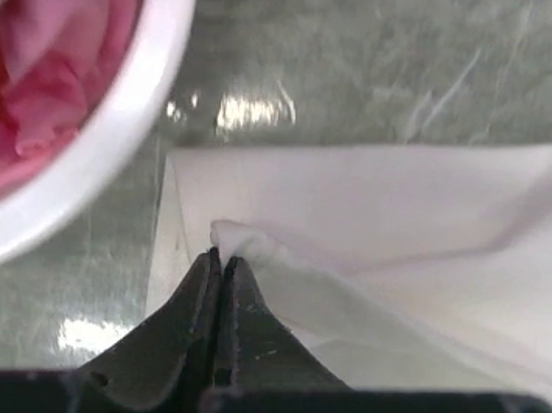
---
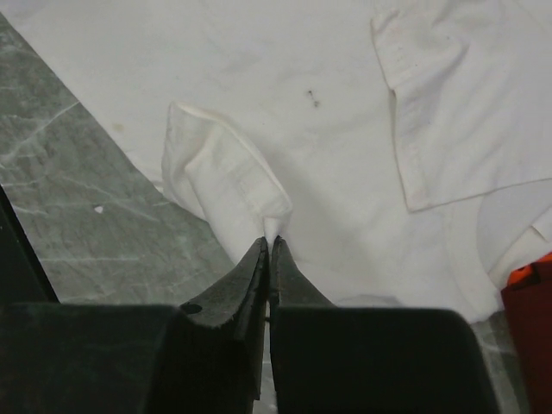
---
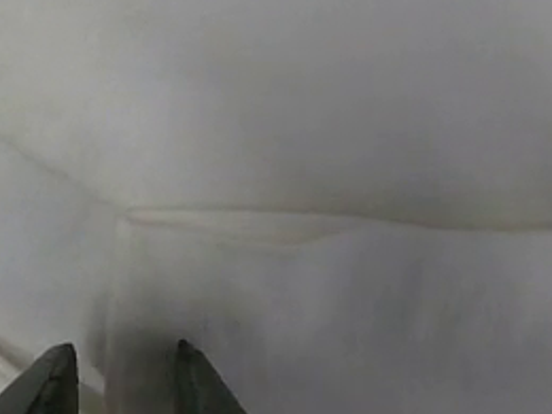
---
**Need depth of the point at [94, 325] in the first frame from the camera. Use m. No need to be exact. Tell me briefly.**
The point at [94, 325] in the first frame sits about 0.21 metres away.

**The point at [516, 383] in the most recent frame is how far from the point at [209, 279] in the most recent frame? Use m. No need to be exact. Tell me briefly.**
0.06 metres or so.

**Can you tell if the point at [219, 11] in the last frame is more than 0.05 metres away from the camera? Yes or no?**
Yes.

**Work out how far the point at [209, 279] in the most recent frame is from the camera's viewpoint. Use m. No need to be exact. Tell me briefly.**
I'd say 0.15 metres.

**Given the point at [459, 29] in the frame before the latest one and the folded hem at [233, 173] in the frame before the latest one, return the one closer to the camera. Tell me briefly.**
Going with the folded hem at [233, 173] in the frame before the latest one.

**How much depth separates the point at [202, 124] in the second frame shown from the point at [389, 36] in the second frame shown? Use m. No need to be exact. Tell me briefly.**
About 0.06 metres.

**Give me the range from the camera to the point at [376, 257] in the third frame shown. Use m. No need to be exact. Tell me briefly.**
Around 0.15 metres.

